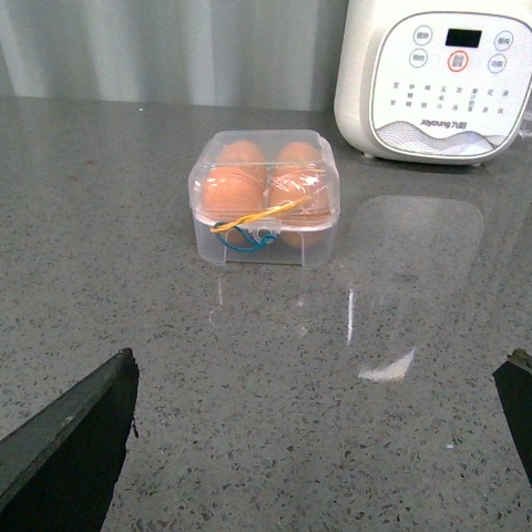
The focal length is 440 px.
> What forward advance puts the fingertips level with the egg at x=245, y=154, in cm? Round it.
Roughly 24 centimeters ahead of the tips.
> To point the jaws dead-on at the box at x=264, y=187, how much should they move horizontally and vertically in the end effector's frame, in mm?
It's 17 millimeters to the left and 25 millimeters down.
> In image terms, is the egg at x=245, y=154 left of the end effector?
Yep.
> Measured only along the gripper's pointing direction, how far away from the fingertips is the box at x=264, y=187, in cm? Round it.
Roughly 19 centimeters ahead of the tips.
